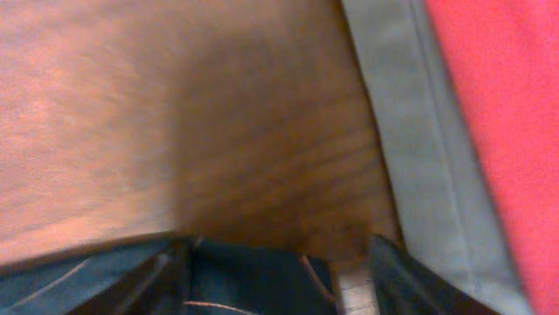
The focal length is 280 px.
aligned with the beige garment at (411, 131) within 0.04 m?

No.

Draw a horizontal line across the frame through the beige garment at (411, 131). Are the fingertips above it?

No.

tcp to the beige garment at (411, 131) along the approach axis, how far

18 mm more.

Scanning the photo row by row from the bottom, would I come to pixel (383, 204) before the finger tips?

No.

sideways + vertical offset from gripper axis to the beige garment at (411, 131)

You'd move 45 mm right and 39 mm up.

